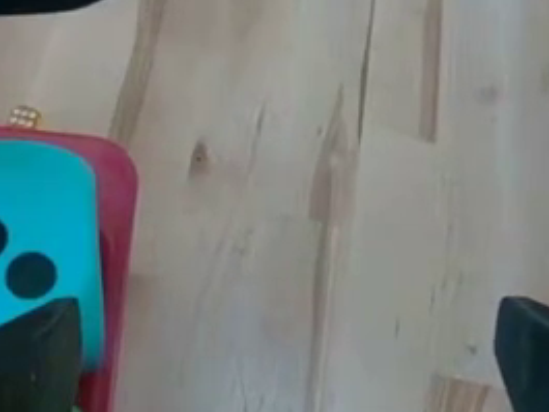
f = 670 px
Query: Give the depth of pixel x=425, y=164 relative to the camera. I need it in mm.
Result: 375 mm
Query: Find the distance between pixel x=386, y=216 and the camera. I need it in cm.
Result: 35.7 cm
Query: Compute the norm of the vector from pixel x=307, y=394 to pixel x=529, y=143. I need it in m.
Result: 0.200 m
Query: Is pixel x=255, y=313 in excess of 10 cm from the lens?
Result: yes
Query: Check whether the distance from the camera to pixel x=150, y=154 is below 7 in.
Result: no
